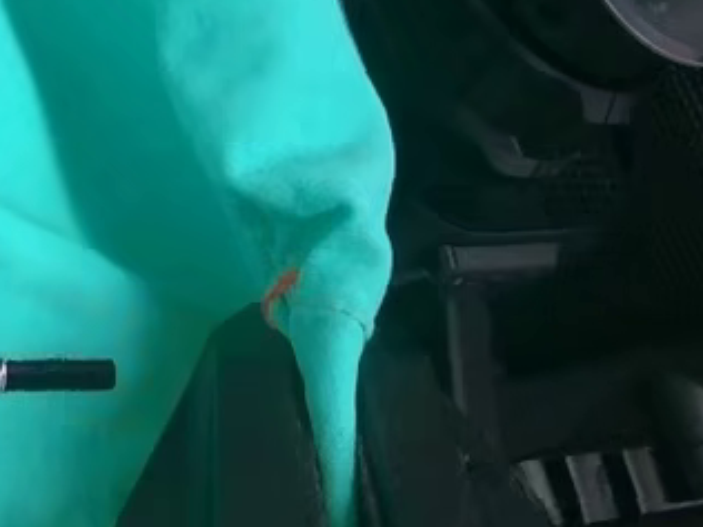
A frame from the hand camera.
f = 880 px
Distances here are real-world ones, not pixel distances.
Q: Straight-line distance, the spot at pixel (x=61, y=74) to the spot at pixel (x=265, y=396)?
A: 5.3 cm
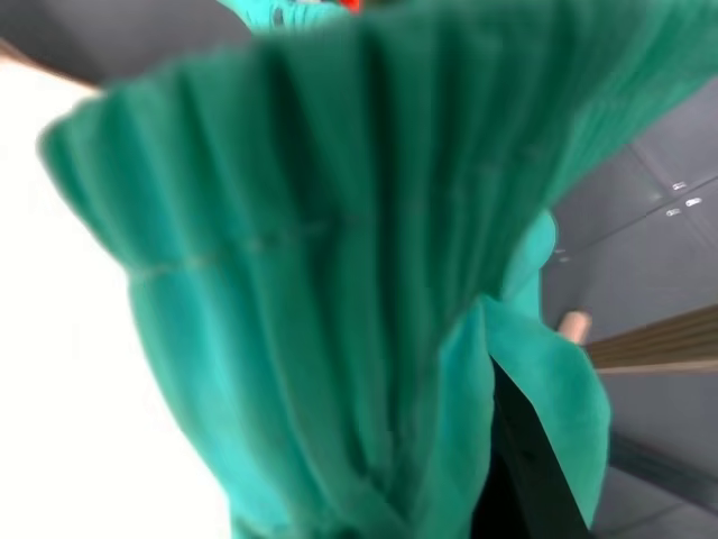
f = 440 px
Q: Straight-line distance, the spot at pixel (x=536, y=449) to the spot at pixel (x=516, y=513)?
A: 1.4 cm
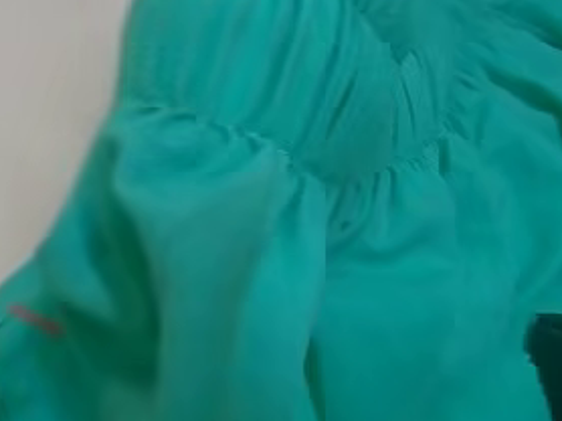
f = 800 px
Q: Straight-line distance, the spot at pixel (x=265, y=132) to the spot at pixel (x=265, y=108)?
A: 0.4 cm
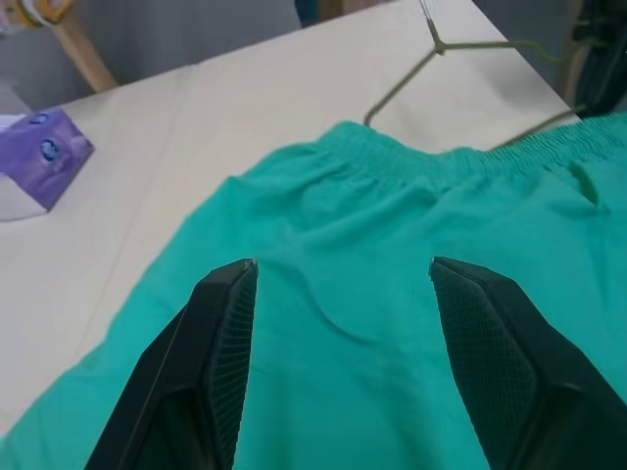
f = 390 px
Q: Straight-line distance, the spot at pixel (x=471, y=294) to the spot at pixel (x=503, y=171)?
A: 19.3 cm
